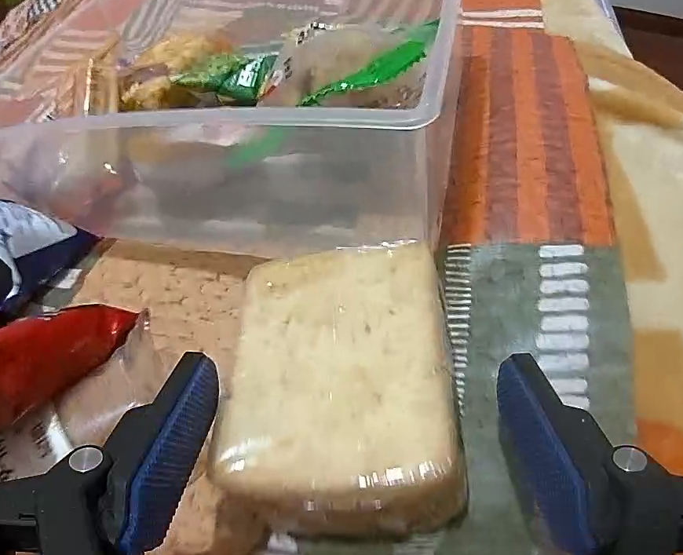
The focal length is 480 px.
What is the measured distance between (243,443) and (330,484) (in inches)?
0.88

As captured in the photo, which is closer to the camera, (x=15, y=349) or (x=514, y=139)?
(x=15, y=349)

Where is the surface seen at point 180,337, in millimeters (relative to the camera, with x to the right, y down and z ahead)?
(-58, 22, 168)

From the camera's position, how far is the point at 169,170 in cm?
15.5

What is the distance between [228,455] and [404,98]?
0.11 m

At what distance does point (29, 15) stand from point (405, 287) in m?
1.24

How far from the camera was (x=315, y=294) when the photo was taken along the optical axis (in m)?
0.13

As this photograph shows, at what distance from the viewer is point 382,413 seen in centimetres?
9.9

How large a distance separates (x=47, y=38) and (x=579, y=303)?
31.6 centimetres

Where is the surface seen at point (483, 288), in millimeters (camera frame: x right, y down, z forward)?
(47, 4, 155)

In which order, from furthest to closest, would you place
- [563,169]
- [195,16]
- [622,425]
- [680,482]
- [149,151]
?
[195,16] > [563,169] > [149,151] > [622,425] > [680,482]

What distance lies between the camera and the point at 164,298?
181 mm

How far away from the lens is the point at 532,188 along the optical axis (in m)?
0.17

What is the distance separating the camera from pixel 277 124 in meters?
0.12

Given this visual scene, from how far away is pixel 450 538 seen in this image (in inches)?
4.06

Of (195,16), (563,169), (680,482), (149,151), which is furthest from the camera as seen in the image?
(195,16)

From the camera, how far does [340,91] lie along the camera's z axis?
152 mm

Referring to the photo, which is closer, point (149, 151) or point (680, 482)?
point (680, 482)

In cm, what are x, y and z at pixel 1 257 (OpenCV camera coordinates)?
(-14.2, -0.6, 16.7)

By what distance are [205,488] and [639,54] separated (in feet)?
5.50

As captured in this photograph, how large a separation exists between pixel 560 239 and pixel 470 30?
17.4cm

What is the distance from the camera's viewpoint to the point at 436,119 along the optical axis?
11.6 centimetres

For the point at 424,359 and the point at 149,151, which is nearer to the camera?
the point at 424,359
